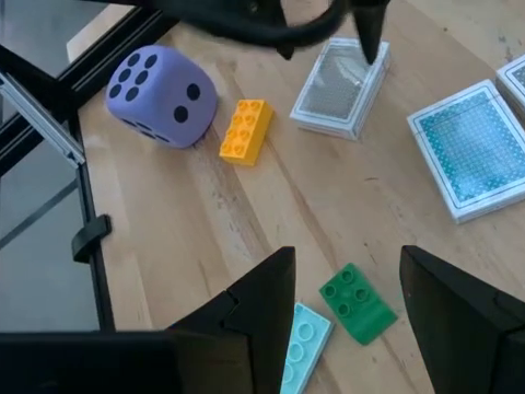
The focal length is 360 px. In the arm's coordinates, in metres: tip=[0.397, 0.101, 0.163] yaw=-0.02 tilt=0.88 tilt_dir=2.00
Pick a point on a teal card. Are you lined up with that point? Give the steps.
Teal card: pixel (481, 148)
Where the gripper would land if it went straight down: (436, 310)
Error right in the picture: about 0.047 m
Error up in the picture: about 0.106 m
Picture right, in the arm's axes = (cos(yaw), sin(yaw)) = (cos(-0.02), sin(-0.02)) = (1.000, -0.020)
Picture up, in the arm's axes = (-sin(yaw), cos(yaw)) = (0.020, 1.000)
Move = error right * picture right + error up * picture up = 0.047 * (1.000, -0.020) + 0.106 * (0.020, 1.000) = (0.049, 0.105) m
New position = tip + move = (0.397, 0.101) + (0.049, 0.105) = (0.446, 0.206) m
Length of the move = sqrt(0.049^2 + 0.105^2) = 0.116 m
Lined up (within 0.02 m)? 0.116 >= 0.02, so no
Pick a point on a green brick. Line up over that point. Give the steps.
Green brick: pixel (358, 301)
Where the gripper would land if it went straight down: (436, 310)
Error right in the picture: about -0.047 m
Error up in the picture: about 0.006 m
Picture right, in the arm's axes = (cos(yaw), sin(yaw)) = (cos(-0.02), sin(-0.02)) = (1.000, -0.020)
Picture up, in the arm's axes = (-sin(yaw), cos(yaw)) = (0.020, 1.000)
Move = error right * picture right + error up * picture up = -0.047 * (1.000, -0.020) + 0.006 * (0.020, 1.000) = (-0.047, 0.007) m
New position = tip + move = (0.397, 0.101) + (-0.047, 0.007) = (0.350, 0.108) m
Length of the move = sqrt((-0.047)^2 + 0.007^2) = 0.048 m
Lined up already (within 0.02 m)? 0.048 >= 0.02, so no
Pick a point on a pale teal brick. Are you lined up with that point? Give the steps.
Pale teal brick: pixel (306, 339)
Where the gripper would land if it went straight down: (436, 310)
Error right in the picture: about -0.089 m
Error up in the picture: about -0.018 m
Picture right, in the arm's axes = (cos(yaw), sin(yaw)) = (cos(-0.02), sin(-0.02)) = (1.000, -0.020)
Picture up, in the arm's axes = (-sin(yaw), cos(yaw)) = (0.020, 1.000)
Move = error right * picture right + error up * picture up = -0.089 * (1.000, -0.020) + (-0.018) * (0.020, 1.000) = (-0.089, -0.016) m
New position = tip + move = (0.397, 0.101) + (-0.089, -0.016) = (0.308, 0.085) m
Length of the move = sqrt((-0.089)^2 + (-0.016)^2) = 0.090 m
Lined up (within 0.02 m)? 0.090 >= 0.02, so no
